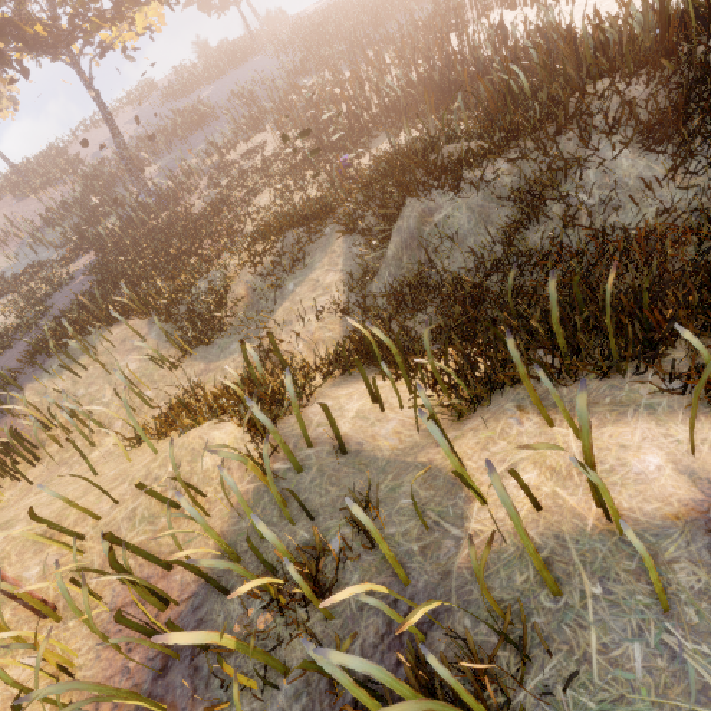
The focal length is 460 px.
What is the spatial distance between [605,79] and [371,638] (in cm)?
788

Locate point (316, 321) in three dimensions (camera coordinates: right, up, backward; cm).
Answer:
(-71, 62, -879)

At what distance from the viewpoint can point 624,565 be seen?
8.29 ft

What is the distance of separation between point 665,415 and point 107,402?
36.0ft

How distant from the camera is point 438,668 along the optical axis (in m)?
2.17

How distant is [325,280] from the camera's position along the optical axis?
9667mm

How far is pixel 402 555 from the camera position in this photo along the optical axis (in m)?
3.58

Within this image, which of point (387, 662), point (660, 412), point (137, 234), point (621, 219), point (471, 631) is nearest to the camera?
point (471, 631)

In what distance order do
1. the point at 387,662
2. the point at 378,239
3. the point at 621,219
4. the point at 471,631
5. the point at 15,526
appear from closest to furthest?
the point at 471,631
the point at 387,662
the point at 621,219
the point at 15,526
the point at 378,239

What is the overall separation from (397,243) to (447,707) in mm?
7433

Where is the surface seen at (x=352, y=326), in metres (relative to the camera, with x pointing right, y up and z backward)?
(-0.03, 0.50, -8.54)

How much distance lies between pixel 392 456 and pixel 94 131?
186ft

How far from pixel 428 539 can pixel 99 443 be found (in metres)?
8.52

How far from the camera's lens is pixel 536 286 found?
579 centimetres

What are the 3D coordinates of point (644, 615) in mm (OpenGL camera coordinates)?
(1540, -1387, -2267)

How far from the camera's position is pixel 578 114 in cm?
699

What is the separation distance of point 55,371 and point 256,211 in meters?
7.45

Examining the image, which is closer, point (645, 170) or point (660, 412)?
point (660, 412)

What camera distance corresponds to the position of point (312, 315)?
8.90 m

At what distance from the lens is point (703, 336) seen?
3.66 m

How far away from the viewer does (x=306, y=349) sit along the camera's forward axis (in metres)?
8.60

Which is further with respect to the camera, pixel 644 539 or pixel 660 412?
pixel 660 412

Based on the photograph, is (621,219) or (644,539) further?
(621,219)
